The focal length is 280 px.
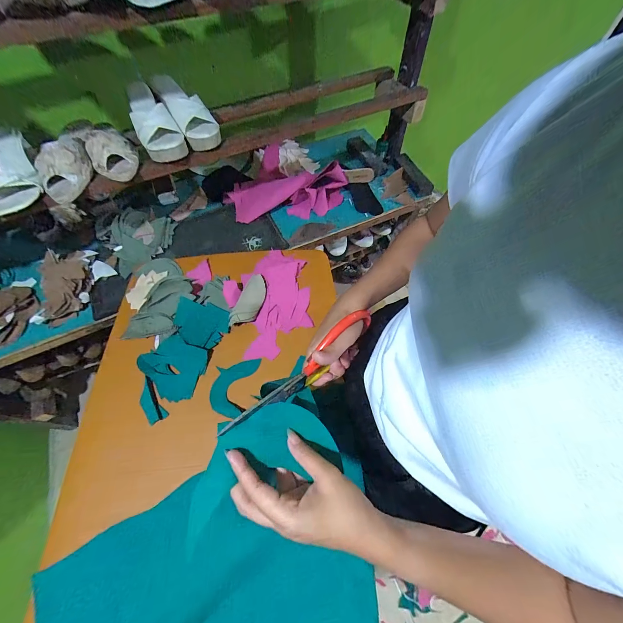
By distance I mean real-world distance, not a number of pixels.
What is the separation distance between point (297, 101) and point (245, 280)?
618 millimetres

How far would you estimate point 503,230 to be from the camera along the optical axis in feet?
0.605

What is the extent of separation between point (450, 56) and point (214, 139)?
0.675m

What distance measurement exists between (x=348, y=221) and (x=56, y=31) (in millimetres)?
710

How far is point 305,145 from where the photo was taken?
1078mm

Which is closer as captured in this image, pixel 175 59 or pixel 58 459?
pixel 175 59

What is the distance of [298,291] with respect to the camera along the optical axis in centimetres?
62.1

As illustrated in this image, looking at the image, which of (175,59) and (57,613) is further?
(175,59)

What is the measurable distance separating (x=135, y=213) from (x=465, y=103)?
109.1cm

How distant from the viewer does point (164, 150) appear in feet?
1.968

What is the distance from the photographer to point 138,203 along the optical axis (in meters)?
0.942

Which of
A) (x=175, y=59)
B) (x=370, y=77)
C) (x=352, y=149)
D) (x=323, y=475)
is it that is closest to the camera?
(x=323, y=475)

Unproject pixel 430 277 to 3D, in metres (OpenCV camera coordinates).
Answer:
(0.094, -0.027, 0.218)

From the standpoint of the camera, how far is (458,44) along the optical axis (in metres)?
0.745

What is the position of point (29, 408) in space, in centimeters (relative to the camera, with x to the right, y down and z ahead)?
(-102.1, 35.2, 101.0)

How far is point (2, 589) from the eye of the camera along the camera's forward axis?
33.93 inches

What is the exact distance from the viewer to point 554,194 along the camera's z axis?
0.539ft

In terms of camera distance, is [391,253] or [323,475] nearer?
[323,475]

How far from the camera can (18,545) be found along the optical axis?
978 mm

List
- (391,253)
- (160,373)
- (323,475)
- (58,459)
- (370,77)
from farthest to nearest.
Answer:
(58,459), (370,77), (160,373), (391,253), (323,475)

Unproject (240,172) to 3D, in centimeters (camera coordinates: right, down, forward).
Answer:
(-26.3, -51.4, 102.9)

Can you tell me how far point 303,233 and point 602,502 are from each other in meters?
0.835

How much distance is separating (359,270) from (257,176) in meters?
0.801
